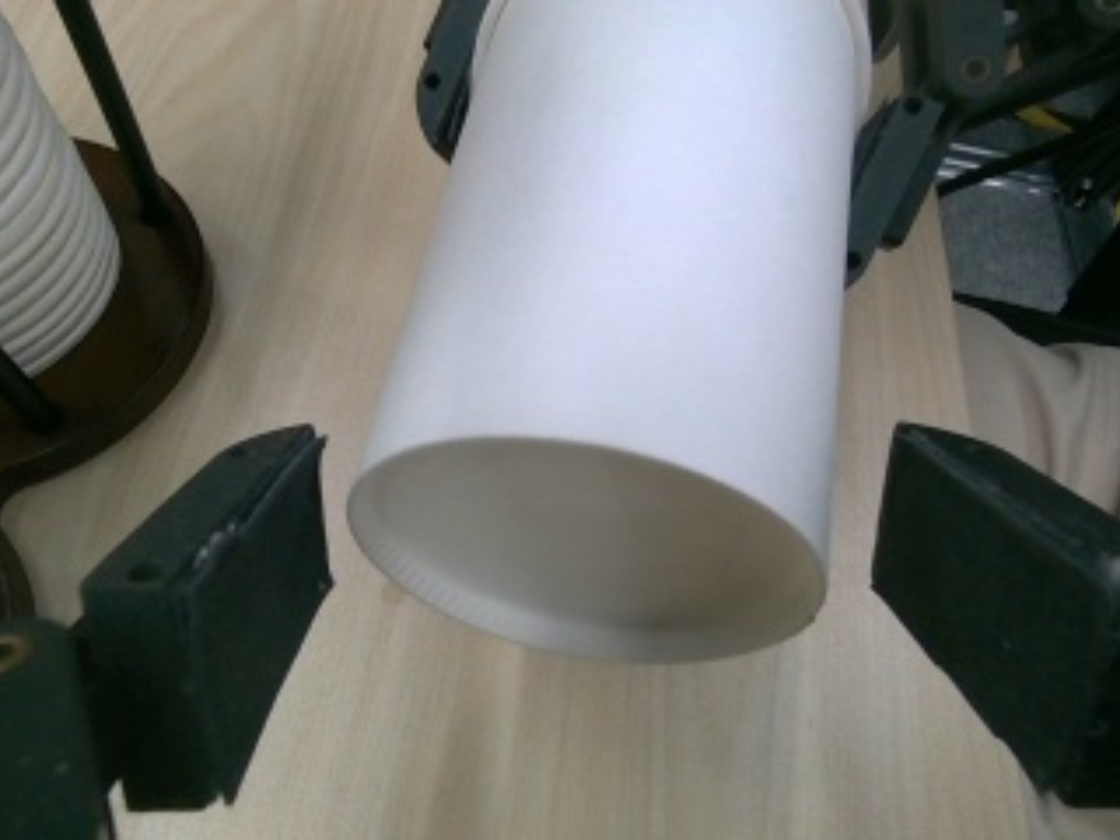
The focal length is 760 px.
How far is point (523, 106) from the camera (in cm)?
9.8
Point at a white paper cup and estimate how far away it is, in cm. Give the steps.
Pixel: (498, 516)
Opposite edges: (413, 303), (838, 339)
Size in pixels = √((838 − 413)² + (339 − 303)²) = 427 px
True size ≈ 5.1 cm
Distance = focal length × true size ÷ size in pixels = 760 × 5.1 ÷ 427 = 9.1 cm
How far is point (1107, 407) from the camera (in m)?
0.30
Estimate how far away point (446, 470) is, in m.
0.08
